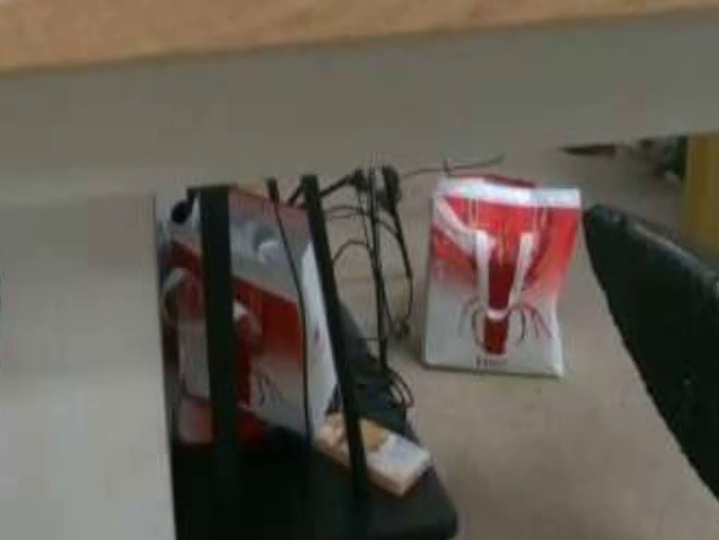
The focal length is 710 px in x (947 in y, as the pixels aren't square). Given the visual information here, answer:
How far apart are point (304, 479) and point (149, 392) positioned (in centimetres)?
37.7

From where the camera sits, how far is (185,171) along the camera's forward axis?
0.721ft

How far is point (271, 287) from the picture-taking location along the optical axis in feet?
3.466

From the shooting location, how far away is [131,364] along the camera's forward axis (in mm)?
847

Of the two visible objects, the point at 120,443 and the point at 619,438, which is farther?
the point at 619,438

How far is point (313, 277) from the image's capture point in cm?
107.8

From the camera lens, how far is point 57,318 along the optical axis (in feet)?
2.634

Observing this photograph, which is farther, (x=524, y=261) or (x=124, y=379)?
(x=524, y=261)

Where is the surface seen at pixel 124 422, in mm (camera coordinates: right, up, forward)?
(-293, -146, 865)

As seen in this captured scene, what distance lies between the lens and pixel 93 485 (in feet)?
2.877

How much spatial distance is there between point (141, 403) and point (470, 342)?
35.02 inches

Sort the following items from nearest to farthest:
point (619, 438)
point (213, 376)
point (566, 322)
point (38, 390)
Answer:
point (38, 390), point (213, 376), point (619, 438), point (566, 322)

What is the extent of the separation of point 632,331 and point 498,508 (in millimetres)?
1206

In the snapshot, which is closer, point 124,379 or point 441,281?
point 124,379

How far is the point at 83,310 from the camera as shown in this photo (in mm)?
810

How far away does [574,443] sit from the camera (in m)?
1.437

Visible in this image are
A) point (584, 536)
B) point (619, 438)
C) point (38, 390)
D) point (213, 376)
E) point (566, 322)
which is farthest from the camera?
point (566, 322)

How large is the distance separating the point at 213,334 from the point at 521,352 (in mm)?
813

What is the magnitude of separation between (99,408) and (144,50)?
786 mm

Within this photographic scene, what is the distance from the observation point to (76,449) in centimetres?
85.6

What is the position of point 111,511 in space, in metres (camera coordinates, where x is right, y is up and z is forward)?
(-0.319, -0.237, 0.894)

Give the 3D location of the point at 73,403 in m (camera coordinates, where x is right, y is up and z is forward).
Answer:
(-0.350, -0.127, 0.839)

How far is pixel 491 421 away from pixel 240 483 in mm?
551
